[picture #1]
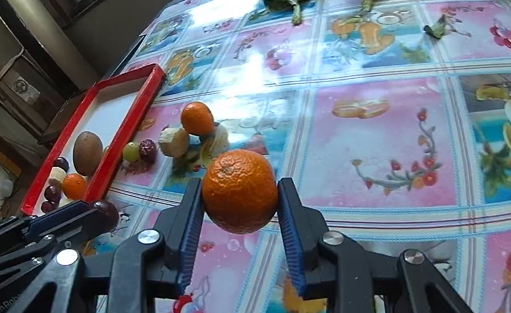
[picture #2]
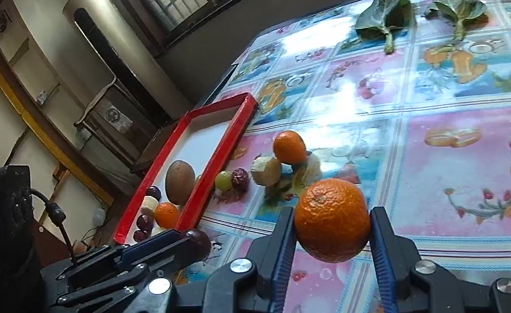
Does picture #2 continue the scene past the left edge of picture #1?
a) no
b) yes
b)
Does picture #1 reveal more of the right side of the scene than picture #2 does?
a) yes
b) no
a)
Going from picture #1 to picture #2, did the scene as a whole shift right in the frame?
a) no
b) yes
b)
